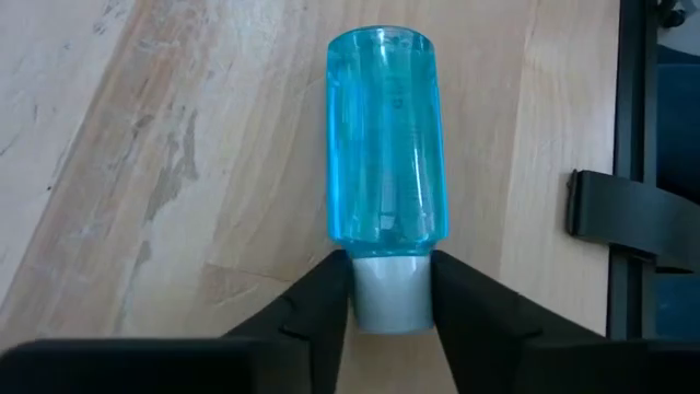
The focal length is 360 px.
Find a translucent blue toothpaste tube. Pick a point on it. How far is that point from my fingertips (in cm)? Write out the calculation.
Where the fingertips would meet: pixel (385, 262), depth: about 11.0 cm
Translucent blue toothpaste tube: pixel (385, 142), depth: about 9.5 cm
Forward = object depth - fingertip depth = 9.5 - 11.0 = -1.5 cm
Right of the fingertips: about -0.1 cm
Down from the fingertips: about -3.5 cm
Straight-line distance = sqrt(forward^2 + right^2 + down^2) = sqrt((-1.5)^2 + (-0.1)^2 + (-3.5)^2) = 3.8 cm
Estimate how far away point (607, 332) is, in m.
0.119
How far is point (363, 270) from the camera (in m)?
0.094
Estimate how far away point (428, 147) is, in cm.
9.8
